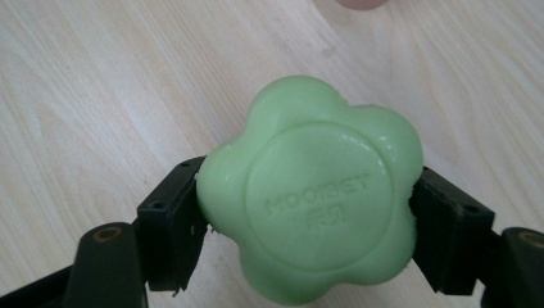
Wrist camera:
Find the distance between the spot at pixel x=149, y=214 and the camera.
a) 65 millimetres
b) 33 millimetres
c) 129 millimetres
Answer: a)
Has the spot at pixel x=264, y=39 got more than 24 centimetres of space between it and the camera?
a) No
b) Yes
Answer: a)
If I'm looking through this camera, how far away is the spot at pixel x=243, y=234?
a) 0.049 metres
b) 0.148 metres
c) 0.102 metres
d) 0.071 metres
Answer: d)
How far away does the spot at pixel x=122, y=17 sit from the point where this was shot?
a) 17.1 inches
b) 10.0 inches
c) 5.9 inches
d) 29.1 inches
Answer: c)
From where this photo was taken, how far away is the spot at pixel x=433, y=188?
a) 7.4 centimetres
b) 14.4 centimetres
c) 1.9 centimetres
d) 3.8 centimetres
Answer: a)
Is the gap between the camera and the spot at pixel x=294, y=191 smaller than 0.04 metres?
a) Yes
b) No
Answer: b)
